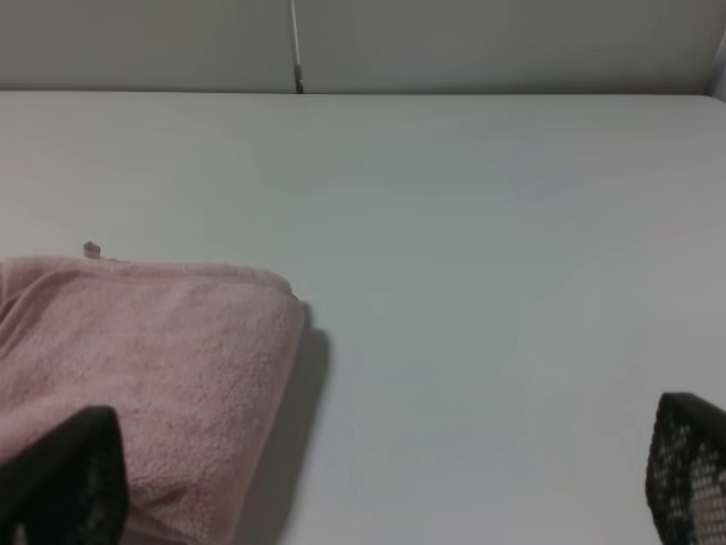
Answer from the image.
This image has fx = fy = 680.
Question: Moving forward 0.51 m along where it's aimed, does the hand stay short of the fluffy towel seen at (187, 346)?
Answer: no

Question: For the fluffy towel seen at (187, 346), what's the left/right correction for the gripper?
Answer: left by 10.5 cm

